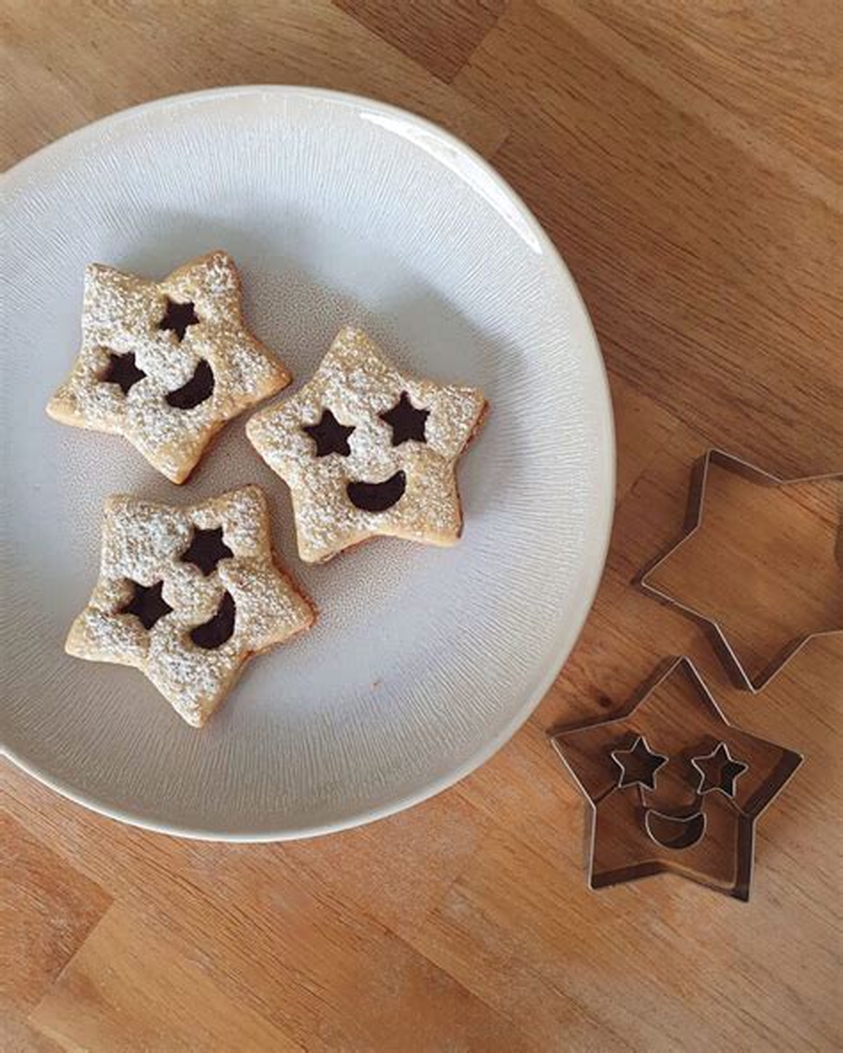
- What's the length of the vector from the metal cookie cutter @ x=674, y=785 to the smiley face cookie @ x=189, y=596? Roughly is fine.
- 6 inches
- What's the length of the vector from the spot at pixel x=570, y=408 to the spot at pixel x=50, y=29? Roughly is fine.
- 7 inches
- What's the length of the vector from the spot at pixel x=354, y=488 to the spot at pixel x=756, y=520? Roughly is fine.
- 5 inches
